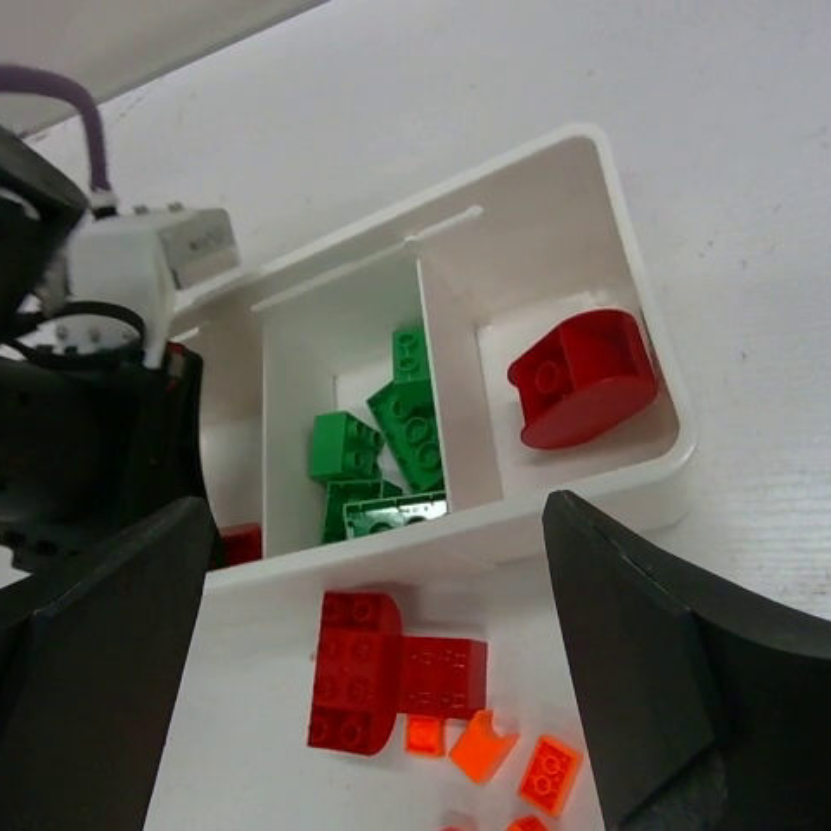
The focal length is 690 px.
<question>Seen from the camera, in which direction would pushing the red block at (582, 380) sideways never bring it nearer to the green brick at (345, 442): right or left?</question>
<answer>right</answer>
<question>Excluding the object nearer the left edge of the view, which one remains, the red block at (582, 380) or the green brick at (345, 442)?</question>
<answer>the red block</answer>
